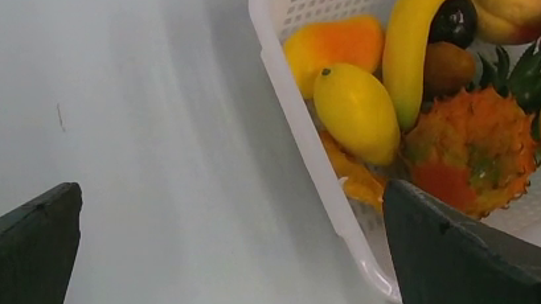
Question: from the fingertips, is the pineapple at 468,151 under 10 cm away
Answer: nope

